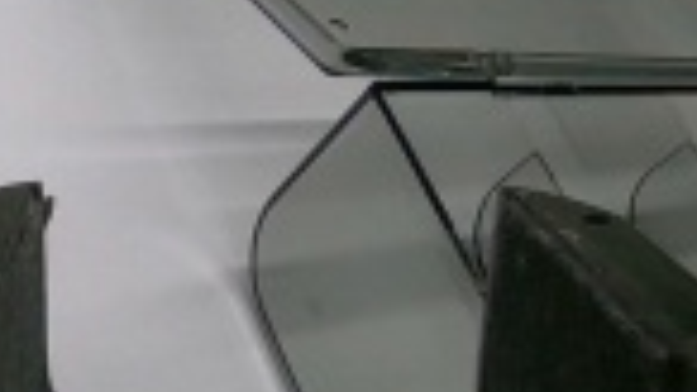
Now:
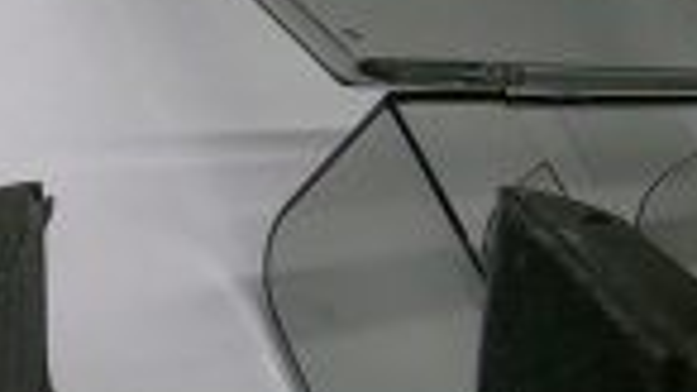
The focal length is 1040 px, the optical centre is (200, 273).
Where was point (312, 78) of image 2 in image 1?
[299, 69]
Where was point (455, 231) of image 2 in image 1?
[442, 222]
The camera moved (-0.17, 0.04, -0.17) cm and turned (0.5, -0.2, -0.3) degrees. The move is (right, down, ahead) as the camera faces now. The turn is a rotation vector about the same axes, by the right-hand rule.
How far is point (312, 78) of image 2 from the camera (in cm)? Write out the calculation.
Same point in image 1: (299, 69)
Lens distortion: small
Corrected for the turn = (299, 69) rotated by (-0.5, 0.2, 0.3) degrees = (304, 79)
Disparity in x = 304 − 312 = -8 px, too small to triangulate
Estimated depth ≈ 22.5 cm
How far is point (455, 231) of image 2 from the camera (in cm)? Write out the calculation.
Same point in image 1: (442, 222)
Lens distortion: small
Corrected for the turn = (442, 222) rotated by (-0.5, 0.2, 0.3) degrees = (446, 232)
Disparity in x = 446 − 455 = -9 px, too small to triangulate
Estimated depth ≈ 14.6 cm
